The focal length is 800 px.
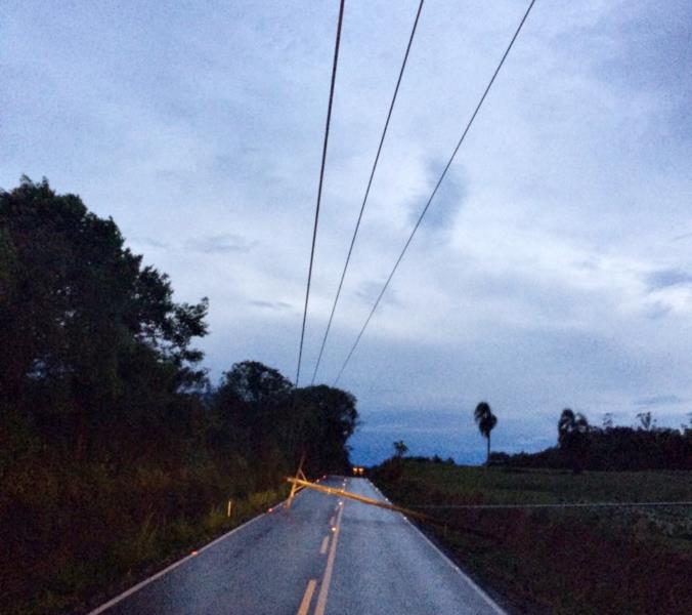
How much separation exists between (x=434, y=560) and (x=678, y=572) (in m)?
6.16

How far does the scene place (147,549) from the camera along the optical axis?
55.6 feet

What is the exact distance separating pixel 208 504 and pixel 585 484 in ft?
141

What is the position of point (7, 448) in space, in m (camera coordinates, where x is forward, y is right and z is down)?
(18.23, -7.74, 3.22)

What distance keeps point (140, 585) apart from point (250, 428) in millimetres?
55523

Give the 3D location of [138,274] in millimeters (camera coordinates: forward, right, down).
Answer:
(35125, -9138, -1467)

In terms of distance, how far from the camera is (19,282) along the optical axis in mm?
18953

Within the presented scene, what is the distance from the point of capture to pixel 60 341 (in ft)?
66.9

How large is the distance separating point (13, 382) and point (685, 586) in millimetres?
16247

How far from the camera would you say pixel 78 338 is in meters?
21.6

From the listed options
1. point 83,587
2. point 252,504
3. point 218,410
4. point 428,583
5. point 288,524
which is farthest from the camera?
point 218,410

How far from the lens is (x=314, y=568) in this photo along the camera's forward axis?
1625 cm

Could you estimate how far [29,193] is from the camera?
27.1 meters

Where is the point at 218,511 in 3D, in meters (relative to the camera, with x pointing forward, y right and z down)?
(27.34, -4.37, 7.01)

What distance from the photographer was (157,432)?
104 feet

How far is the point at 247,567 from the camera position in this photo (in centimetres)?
1595

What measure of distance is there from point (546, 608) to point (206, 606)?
6.02 meters

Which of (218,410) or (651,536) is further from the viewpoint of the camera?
(218,410)

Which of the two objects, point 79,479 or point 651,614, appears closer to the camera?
point 651,614

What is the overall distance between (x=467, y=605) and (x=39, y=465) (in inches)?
399

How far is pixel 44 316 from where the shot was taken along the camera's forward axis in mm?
19531

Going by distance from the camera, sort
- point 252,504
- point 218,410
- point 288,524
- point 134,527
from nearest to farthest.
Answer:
1. point 134,527
2. point 288,524
3. point 252,504
4. point 218,410

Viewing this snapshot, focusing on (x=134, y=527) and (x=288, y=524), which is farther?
(x=288, y=524)
